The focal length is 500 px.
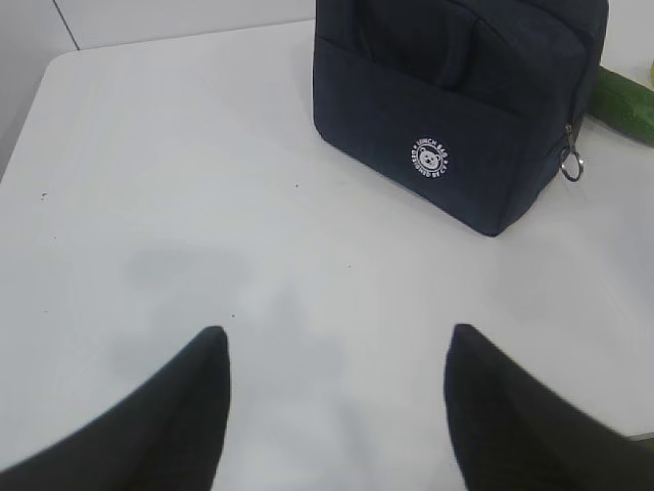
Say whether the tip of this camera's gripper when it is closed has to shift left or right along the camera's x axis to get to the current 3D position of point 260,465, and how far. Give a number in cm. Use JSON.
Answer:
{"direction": "left", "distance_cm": 4.6}

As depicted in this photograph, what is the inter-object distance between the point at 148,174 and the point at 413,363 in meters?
0.31

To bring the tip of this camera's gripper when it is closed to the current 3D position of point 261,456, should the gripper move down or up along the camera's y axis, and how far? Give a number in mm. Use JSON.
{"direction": "down", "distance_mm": 116}

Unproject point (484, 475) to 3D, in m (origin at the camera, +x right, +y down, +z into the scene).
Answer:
(0.029, 0.045, 0.094)

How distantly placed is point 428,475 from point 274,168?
29.7 centimetres

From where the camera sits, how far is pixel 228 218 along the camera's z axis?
0.45m

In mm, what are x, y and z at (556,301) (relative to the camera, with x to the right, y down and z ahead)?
(173, 55, 383)

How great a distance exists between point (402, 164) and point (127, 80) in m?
0.35

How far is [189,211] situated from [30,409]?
195 mm

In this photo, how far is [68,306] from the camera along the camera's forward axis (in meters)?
0.41

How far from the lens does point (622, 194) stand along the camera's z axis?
44.0 cm

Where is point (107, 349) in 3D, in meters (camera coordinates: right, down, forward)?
(-0.165, 0.090, 0.380)

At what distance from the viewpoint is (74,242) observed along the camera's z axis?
44.5 cm

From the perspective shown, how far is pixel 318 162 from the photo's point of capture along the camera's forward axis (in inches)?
19.33

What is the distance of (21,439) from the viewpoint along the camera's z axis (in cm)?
34.3

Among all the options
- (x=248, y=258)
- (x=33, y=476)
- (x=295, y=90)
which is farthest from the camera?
(x=295, y=90)

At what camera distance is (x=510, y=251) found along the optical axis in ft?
1.36

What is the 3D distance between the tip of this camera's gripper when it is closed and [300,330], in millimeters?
266

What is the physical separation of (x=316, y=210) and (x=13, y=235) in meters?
0.27

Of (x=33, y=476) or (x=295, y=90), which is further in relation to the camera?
(x=295, y=90)

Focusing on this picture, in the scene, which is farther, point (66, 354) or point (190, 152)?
point (190, 152)

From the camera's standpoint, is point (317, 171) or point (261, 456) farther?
point (317, 171)

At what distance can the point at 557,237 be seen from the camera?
41.8 cm

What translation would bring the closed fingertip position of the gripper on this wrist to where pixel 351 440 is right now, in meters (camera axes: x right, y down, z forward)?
(0.013, 0.107, 0.211)

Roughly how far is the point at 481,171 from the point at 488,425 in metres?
0.32

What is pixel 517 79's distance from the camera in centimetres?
33.0

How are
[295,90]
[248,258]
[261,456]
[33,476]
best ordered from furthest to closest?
1. [295,90]
2. [248,258]
3. [261,456]
4. [33,476]
